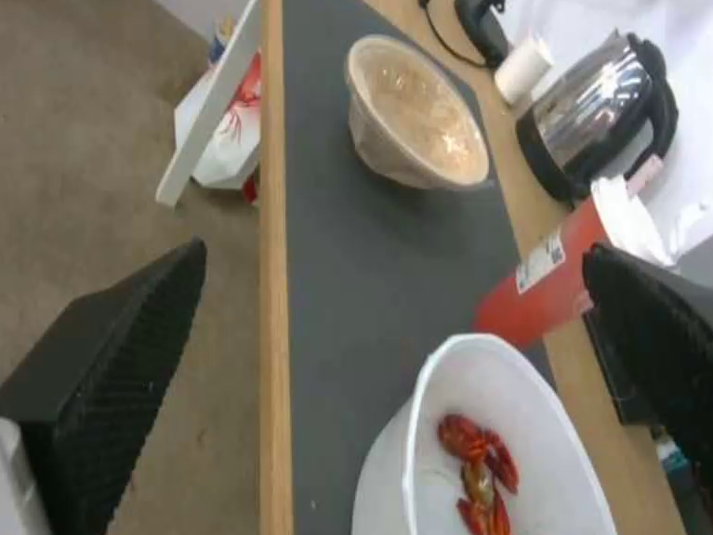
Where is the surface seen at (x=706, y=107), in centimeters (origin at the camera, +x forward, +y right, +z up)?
(74.9, 59.2, 20.3)

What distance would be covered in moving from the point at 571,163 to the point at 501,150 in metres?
0.14

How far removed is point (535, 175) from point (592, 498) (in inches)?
22.14

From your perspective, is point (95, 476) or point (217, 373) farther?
point (217, 373)

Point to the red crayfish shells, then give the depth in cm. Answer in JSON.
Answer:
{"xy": [480, 485], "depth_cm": 41.5}

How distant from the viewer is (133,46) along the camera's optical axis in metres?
1.42

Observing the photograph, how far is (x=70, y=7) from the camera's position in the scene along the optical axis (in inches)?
52.47

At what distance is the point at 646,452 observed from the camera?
2.271 feet

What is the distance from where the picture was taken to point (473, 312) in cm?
54.7

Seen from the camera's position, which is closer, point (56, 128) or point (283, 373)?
point (283, 373)

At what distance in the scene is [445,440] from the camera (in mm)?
414

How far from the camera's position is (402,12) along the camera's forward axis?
768 millimetres

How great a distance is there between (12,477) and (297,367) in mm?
305

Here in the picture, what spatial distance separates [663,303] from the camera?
0.291 feet

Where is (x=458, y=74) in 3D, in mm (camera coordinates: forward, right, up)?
(817, 187, 265)

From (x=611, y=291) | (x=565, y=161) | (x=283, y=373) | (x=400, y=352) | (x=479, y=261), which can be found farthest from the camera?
(x=565, y=161)

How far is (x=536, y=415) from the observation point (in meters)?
0.41

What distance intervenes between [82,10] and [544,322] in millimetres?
1495
